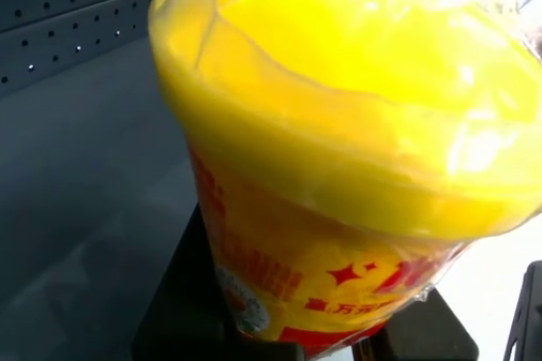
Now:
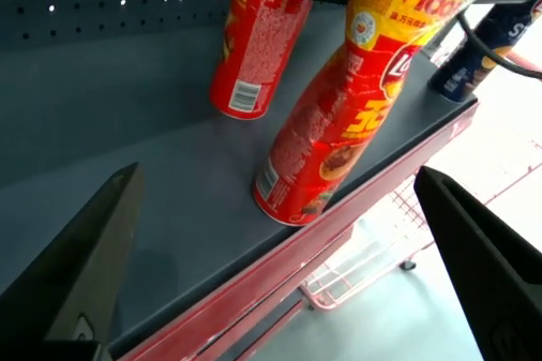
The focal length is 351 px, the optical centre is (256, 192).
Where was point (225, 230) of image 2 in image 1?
out of view
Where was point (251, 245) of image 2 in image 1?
out of view
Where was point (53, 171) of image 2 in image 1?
out of view
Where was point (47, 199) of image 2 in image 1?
out of view
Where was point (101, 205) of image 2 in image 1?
on the gripper
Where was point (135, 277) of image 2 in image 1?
out of view
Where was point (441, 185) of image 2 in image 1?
on the gripper
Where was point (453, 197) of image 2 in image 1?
on the gripper
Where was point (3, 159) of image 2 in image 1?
out of view
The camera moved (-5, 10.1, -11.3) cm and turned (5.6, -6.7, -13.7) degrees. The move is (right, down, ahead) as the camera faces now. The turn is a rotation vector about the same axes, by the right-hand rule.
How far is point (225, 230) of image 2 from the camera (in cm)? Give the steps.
Same point in image 1: out of view, so can't triangulate
Depth: about 27.2 cm
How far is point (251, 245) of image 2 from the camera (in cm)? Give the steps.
Same point in image 1: out of view, so can't triangulate
Depth: about 27.1 cm
